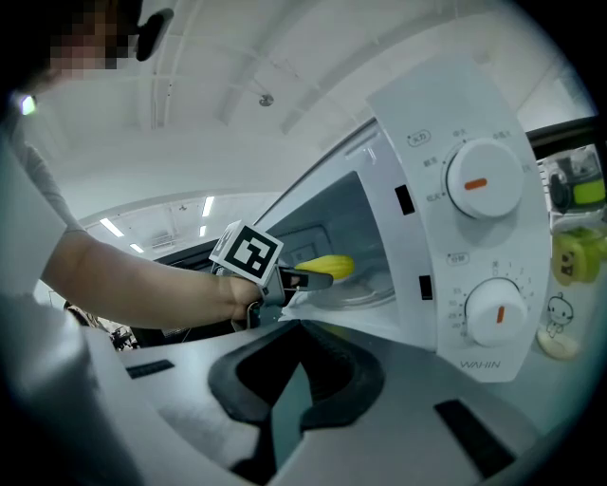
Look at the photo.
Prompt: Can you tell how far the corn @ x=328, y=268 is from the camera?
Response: 26.7 cm.

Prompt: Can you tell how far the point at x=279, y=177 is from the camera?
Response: 271.8 cm.

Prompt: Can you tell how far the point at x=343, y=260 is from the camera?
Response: 27.6 cm.

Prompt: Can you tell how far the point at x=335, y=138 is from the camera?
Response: 354.4 cm.

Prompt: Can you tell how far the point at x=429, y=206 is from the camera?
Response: 6.8 cm.

